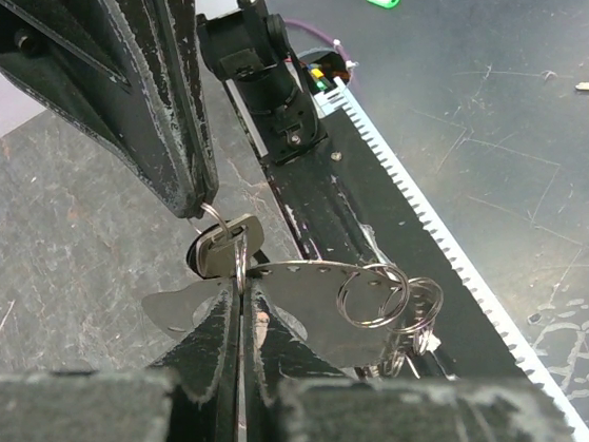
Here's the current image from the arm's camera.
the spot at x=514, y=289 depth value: 15.6 inches
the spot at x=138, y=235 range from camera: 21.6 inches
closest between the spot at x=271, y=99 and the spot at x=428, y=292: The spot at x=428, y=292
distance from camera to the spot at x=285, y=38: 18.9 inches
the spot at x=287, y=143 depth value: 21.0 inches
